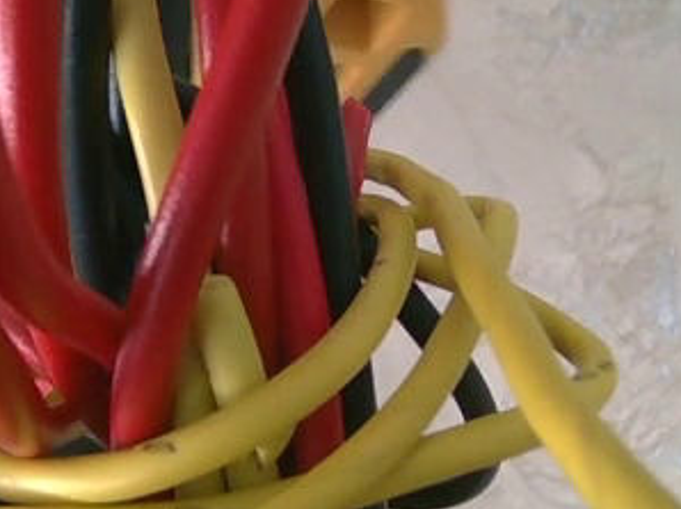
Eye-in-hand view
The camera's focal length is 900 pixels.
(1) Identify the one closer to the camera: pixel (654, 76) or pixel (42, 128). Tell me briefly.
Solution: Pixel (42, 128).
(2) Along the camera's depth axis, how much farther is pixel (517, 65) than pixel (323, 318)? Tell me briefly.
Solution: Estimated 35.5 cm.
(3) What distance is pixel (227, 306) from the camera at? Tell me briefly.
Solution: I'd estimate 6.9 cm.
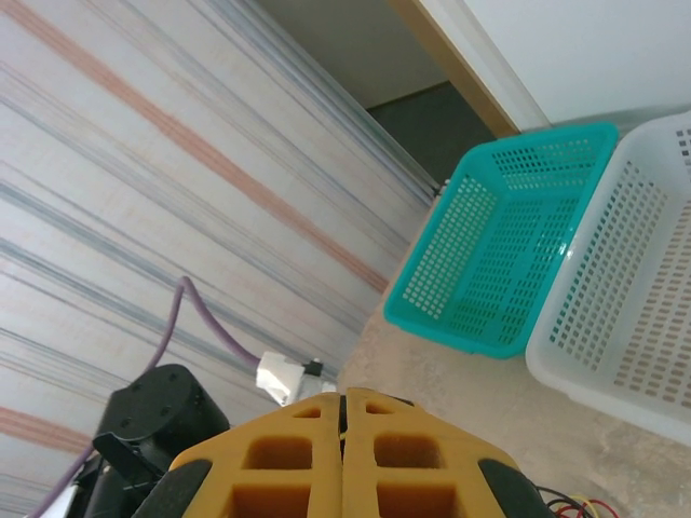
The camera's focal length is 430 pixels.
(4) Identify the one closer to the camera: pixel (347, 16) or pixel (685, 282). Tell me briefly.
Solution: Pixel (685, 282).
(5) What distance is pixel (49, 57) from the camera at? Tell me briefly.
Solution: I'd estimate 62.8 cm.
